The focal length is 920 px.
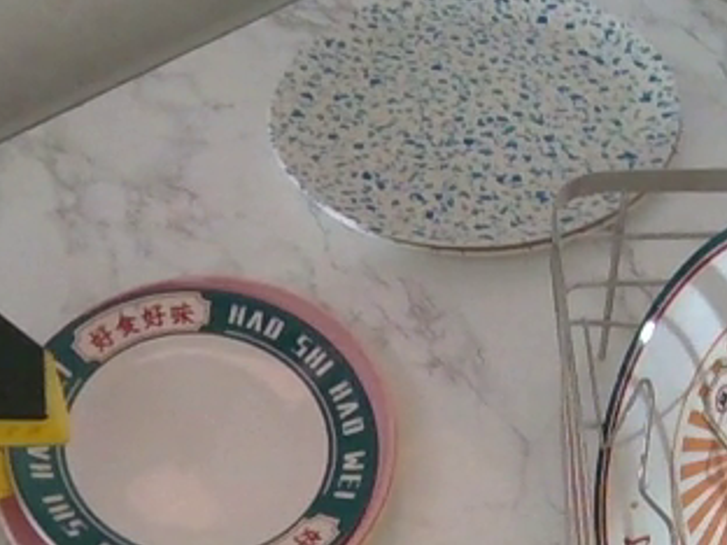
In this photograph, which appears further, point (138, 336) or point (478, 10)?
point (478, 10)

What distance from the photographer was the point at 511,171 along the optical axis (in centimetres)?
57.9

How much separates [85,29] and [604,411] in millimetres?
494

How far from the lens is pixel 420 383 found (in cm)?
49.8

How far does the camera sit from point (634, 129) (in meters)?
0.595

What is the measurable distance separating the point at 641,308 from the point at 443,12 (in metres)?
0.278

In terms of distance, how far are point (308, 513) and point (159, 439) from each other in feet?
0.300

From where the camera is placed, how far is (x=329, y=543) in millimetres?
410

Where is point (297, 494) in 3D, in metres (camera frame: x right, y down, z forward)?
(-0.033, 0.109, 0.443)

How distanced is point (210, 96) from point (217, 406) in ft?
0.910

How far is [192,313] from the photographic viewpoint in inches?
19.65

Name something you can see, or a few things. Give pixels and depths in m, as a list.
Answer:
- dark-rimmed plate [203,459]: 0.460 m
- dish rack [711,178]: 0.434 m

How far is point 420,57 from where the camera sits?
2.159 feet

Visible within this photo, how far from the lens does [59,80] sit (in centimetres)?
73.1

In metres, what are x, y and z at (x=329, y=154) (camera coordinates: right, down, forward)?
(-0.023, -0.074, 0.596)

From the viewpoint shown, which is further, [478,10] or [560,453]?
[478,10]

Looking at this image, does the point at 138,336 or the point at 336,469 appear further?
the point at 138,336

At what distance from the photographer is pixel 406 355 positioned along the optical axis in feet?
1.673
